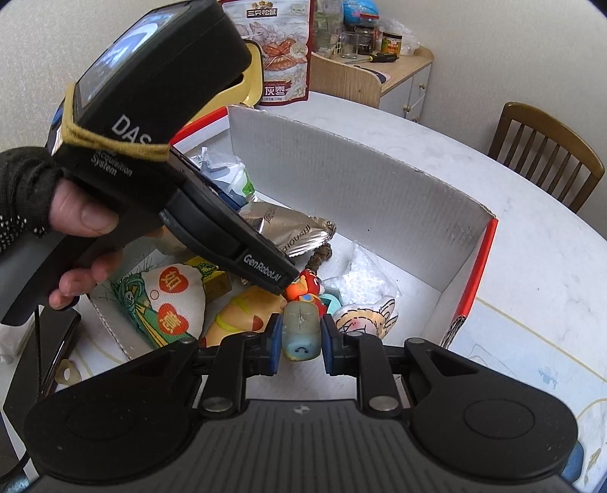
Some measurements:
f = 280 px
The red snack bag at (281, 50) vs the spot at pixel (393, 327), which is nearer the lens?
the spot at pixel (393, 327)
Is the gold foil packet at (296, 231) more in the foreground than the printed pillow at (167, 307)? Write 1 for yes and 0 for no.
0
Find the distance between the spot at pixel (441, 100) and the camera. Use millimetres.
885 mm
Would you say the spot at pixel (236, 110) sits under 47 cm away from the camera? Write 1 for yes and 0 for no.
1
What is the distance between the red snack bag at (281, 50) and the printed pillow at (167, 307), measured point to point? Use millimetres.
462 mm
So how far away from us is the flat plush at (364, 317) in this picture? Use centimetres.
18.6 cm
